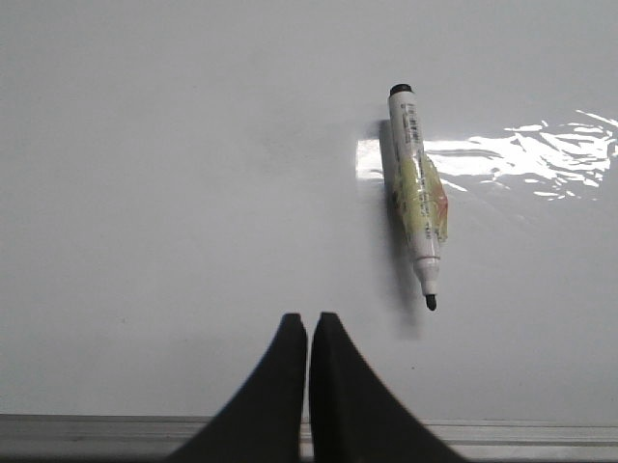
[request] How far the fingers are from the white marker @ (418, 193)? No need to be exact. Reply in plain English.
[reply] From the end effector fingertips to the white marker @ (418, 193) it is 0.15 metres.
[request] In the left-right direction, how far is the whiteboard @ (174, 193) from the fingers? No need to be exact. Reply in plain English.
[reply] The lateral move that lines the hand up with the whiteboard @ (174, 193) is 0.08 metres left.
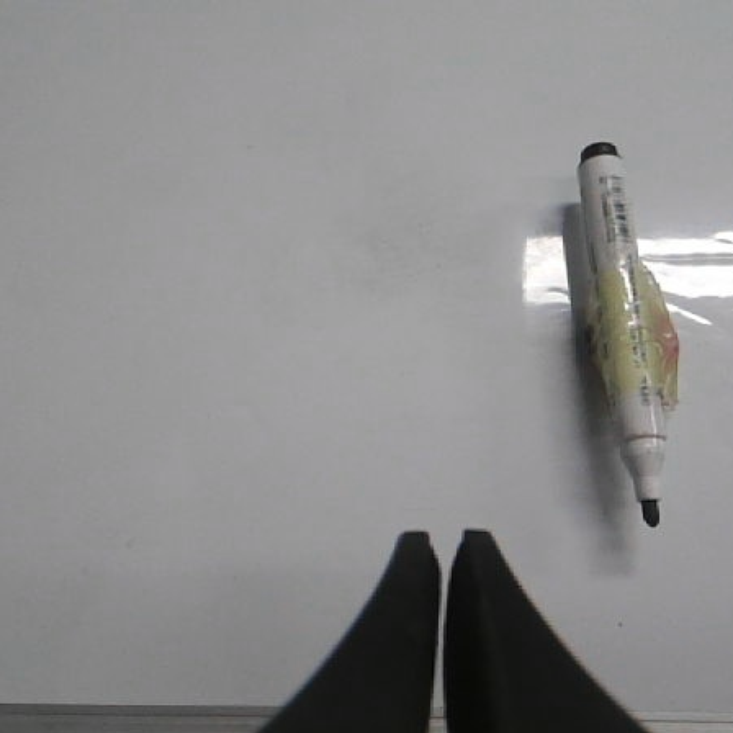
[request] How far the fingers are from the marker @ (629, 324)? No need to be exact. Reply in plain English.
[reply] From the end effector fingertips to the marker @ (629, 324) it is 0.15 metres.
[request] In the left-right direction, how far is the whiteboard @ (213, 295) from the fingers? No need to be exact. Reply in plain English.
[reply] The lateral move that lines the hand up with the whiteboard @ (213, 295) is 0.08 metres left.
